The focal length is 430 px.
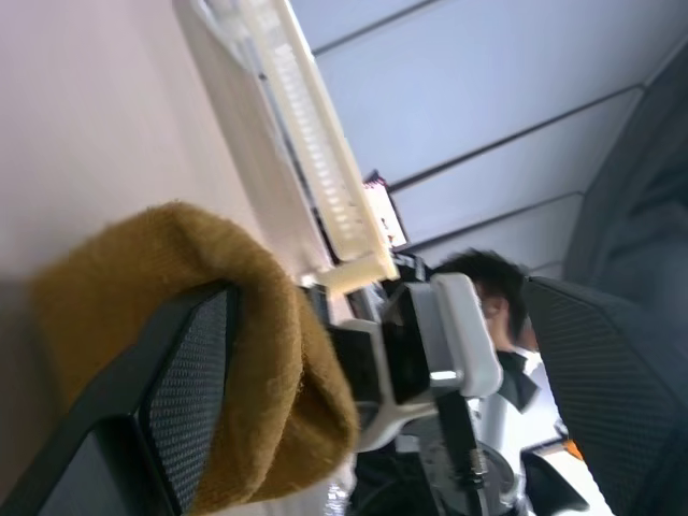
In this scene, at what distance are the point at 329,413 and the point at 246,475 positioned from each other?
34 millimetres

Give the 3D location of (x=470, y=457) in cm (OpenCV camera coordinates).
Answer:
(4.1, 6.5, 14.0)

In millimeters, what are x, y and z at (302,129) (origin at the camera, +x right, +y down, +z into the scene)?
(-43, -131, 424)

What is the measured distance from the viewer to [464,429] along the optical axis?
0.143 meters

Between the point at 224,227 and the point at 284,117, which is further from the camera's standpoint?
the point at 284,117

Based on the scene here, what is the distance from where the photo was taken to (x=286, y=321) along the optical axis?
0.096m

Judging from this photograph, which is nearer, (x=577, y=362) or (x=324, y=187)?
(x=577, y=362)

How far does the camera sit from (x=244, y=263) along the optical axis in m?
0.096

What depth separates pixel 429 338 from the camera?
146 millimetres

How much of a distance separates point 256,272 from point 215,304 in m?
0.017

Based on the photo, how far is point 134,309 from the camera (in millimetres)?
102

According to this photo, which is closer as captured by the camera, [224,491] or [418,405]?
[224,491]

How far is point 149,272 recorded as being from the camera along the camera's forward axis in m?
0.100

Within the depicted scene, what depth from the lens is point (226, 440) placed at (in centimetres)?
9.4

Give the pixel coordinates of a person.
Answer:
[484,291]

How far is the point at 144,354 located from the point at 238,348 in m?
0.033

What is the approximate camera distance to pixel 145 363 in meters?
0.063

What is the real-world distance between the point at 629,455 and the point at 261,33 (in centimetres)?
46.2
